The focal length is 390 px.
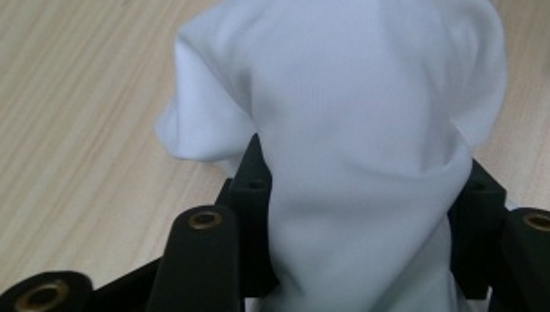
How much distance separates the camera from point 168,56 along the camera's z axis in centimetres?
18.2

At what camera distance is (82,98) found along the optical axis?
0.19 m

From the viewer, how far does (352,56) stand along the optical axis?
0.07 m

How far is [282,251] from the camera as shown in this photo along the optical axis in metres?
0.07

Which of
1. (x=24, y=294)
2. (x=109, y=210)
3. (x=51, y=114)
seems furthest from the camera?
(x=51, y=114)

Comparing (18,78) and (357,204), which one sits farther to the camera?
(18,78)

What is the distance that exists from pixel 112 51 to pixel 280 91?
14.7 centimetres

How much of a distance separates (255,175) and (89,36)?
156 mm

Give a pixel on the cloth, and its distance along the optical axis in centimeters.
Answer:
[357, 94], 6.7 centimeters

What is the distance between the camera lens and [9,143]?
18.8cm

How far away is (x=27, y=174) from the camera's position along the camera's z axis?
181 mm

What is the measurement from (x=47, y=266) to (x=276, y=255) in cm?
12.7

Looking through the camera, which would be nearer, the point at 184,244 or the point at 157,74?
the point at 184,244

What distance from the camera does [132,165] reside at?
0.554ft

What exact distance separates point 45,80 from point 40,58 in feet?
0.05

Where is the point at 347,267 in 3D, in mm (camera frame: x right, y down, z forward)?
(13, 19, 67)

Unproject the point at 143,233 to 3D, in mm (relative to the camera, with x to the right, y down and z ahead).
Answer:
(-50, 30, 158)

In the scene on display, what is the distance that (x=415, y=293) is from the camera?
2.77 inches
